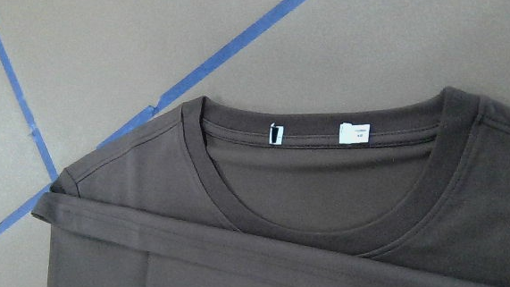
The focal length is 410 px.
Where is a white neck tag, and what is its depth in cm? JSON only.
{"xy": [352, 133], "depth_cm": 26.8}
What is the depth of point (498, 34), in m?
0.235
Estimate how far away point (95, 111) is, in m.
0.357
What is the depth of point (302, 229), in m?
0.286
